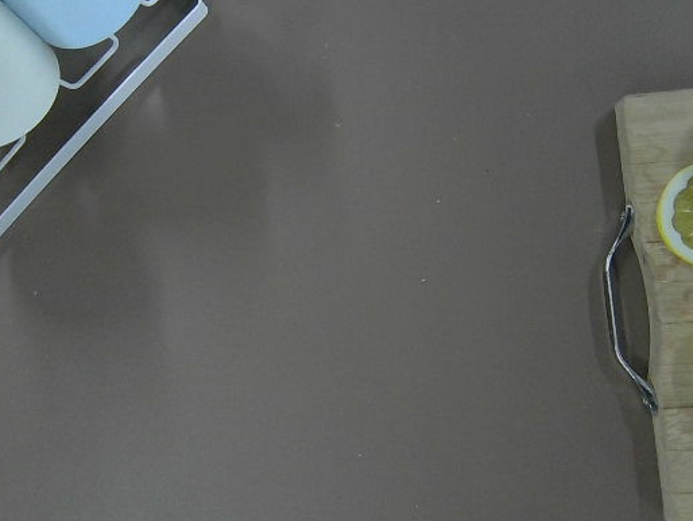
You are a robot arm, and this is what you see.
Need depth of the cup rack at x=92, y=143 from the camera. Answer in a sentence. The camera depth at the cup rack at x=92, y=143 is 405 mm.
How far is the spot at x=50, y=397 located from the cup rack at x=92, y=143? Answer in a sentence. The 3D distance between the spot at x=50, y=397 and the cup rack at x=92, y=143 comes to 165 mm.
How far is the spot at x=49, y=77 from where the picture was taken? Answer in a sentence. The range from the camera to the spot at x=49, y=77 is 320 mm.
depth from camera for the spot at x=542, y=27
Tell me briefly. The spot at x=542, y=27 is at a depth of 378 mm.
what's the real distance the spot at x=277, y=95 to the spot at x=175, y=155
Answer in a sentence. The distance from the spot at x=277, y=95 to the spot at x=175, y=155 is 76 mm.
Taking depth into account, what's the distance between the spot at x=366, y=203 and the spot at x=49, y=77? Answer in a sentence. Taking depth into account, the spot at x=366, y=203 and the spot at x=49, y=77 are 188 mm apart.
